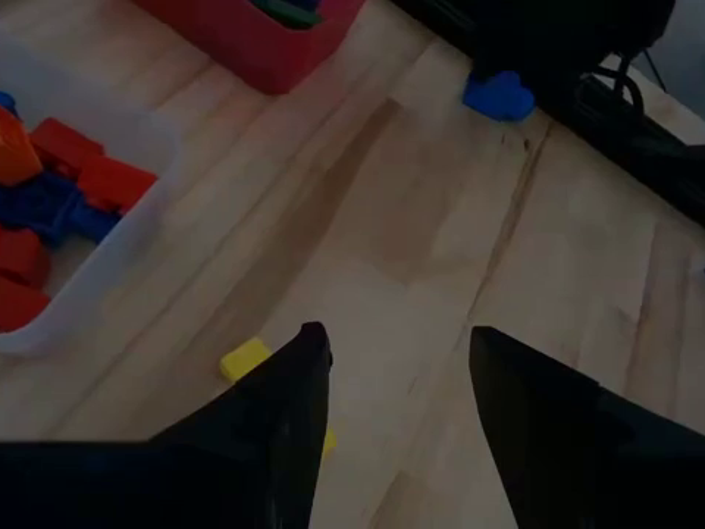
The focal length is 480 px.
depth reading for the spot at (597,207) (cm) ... 43.2
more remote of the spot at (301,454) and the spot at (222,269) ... spot at (222,269)
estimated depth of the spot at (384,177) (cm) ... 36.3
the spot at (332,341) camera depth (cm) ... 29.2
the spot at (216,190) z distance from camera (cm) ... 31.1
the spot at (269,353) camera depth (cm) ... 26.2
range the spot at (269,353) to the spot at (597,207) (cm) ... 33.6
